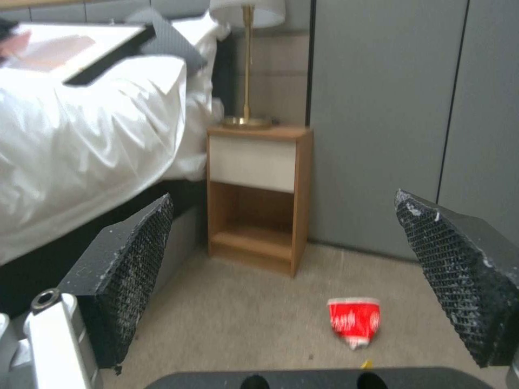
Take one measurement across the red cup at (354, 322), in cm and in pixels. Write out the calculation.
Actual size ≈ 15.4 cm
Opposite edges: (331, 324), (380, 321)
Size in pixels = √((380 - 331)² + (324 - 321)²) = 49 px
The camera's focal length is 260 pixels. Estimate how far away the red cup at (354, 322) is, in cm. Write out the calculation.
Distance from the camera = focal length · actual size / size in pixels = 260 · 15.4 / 49 = 81.7 cm
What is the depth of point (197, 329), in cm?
82.4
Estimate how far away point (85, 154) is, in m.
0.58
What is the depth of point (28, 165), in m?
0.49
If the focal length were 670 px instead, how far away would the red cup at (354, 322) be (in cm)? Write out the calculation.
Distance from the camera = focal length · actual size / size in pixels = 670 · 15.4 / 49 = 210.6 cm
